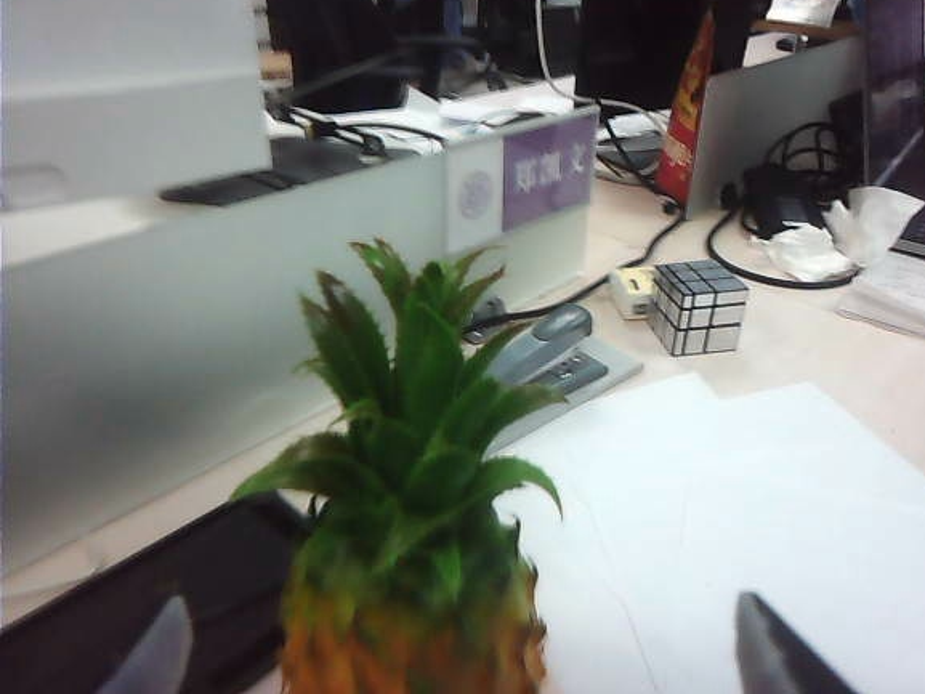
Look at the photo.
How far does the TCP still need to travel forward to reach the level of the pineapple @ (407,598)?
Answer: 0.096 m.
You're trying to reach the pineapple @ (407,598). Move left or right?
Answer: Left.
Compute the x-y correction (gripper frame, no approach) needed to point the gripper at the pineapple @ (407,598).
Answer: 0.030 m left, then 0.115 m down.
